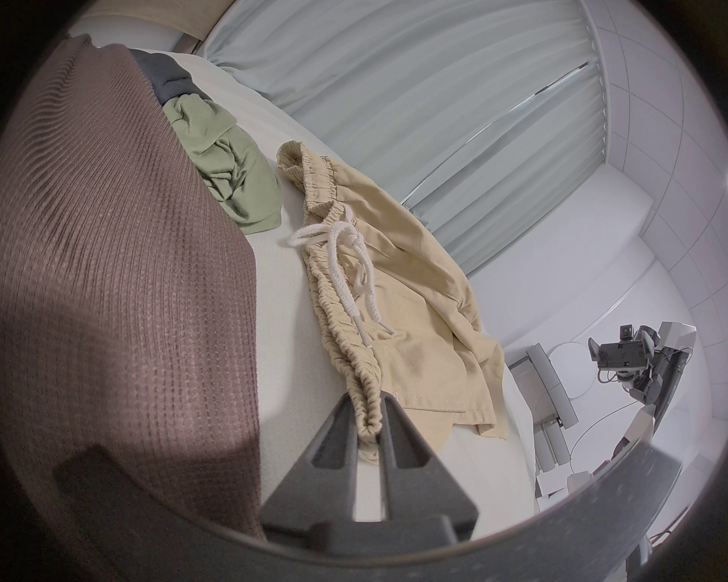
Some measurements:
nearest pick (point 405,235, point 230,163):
point 230,163
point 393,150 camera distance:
38 in
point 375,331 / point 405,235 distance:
4 in
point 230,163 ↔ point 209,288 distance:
4 in
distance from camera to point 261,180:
5 in
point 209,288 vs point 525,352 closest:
point 209,288
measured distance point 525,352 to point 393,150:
94 in
